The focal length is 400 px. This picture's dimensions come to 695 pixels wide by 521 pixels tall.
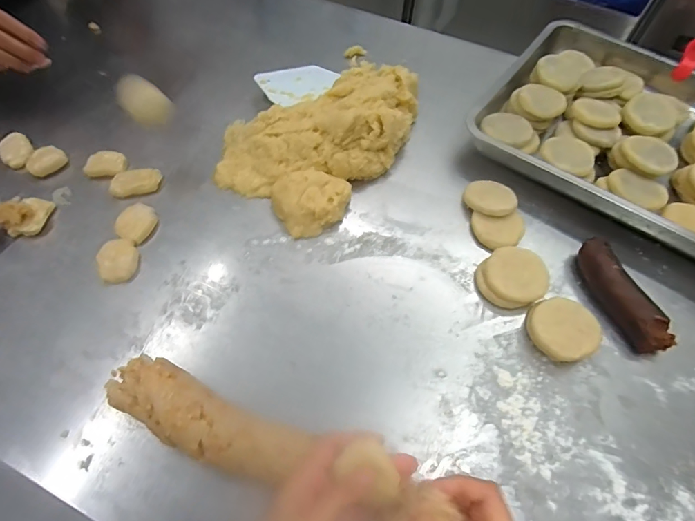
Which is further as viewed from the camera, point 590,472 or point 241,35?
point 241,35

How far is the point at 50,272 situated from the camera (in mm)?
424

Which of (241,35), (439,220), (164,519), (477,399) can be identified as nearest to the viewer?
(164,519)

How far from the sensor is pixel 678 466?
13.96 inches

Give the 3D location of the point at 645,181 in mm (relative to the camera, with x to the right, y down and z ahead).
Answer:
(353, -94, 479)

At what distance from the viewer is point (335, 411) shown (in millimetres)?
366

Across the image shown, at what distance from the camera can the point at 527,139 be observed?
1.713ft

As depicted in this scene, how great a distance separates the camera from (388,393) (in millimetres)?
375

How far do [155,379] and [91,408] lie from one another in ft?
0.245

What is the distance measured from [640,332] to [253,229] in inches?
16.24

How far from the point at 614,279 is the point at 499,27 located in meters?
1.783

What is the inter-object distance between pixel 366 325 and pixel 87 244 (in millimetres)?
314

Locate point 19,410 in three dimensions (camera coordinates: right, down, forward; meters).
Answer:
(-0.281, 0.129, 0.347)

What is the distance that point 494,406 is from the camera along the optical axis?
371 millimetres

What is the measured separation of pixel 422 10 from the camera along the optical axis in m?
1.923

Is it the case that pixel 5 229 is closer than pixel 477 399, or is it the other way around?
pixel 477 399

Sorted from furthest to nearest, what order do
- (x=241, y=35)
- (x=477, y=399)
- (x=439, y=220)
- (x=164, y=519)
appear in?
1. (x=241, y=35)
2. (x=439, y=220)
3. (x=477, y=399)
4. (x=164, y=519)

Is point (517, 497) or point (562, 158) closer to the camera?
point (517, 497)

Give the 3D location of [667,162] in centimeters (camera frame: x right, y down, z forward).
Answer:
(38.8, -11.9, 49.2)

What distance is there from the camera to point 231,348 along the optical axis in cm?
38.8

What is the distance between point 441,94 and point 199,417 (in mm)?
549

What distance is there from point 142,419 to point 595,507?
1.240 feet

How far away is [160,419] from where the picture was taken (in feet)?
1.055
